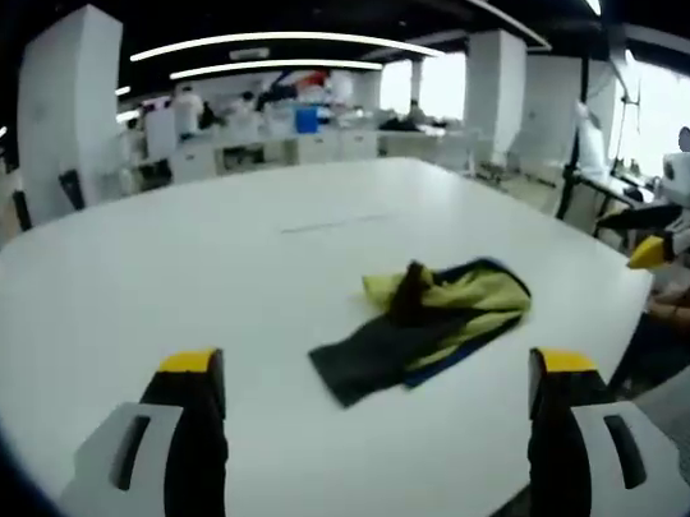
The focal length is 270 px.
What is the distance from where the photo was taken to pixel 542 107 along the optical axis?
10.316 feet

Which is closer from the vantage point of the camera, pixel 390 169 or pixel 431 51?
pixel 390 169

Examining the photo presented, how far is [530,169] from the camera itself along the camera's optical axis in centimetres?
368.7

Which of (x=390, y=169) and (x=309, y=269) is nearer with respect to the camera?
(x=309, y=269)

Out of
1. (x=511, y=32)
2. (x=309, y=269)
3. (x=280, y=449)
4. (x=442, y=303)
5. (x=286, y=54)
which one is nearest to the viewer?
(x=280, y=449)

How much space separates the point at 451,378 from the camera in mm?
258

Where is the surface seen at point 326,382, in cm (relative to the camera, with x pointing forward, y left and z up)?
(26.3, 2.2, -12.9)

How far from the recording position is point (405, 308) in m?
0.317

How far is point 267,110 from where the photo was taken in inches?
83.14

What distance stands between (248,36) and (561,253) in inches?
209.05

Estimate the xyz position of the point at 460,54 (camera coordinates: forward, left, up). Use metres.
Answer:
(3.782, -2.132, 3.926)

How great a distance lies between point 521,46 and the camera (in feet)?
9.115

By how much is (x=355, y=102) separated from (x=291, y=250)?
20.825ft

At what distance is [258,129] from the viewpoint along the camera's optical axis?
217.6 centimetres

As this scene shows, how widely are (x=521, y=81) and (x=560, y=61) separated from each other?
90.1 cm

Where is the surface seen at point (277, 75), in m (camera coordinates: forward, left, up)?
(5.164, 1.690, 4.178)

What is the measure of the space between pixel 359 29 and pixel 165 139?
14.426 feet

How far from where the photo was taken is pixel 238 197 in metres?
0.773

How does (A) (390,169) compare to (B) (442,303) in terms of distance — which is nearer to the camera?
(B) (442,303)

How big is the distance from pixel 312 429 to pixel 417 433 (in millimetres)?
96

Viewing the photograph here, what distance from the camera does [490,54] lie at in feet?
9.782

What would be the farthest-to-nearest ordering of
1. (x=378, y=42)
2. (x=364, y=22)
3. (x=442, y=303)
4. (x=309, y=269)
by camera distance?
(x=378, y=42), (x=364, y=22), (x=309, y=269), (x=442, y=303)

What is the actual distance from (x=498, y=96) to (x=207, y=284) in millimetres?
4572
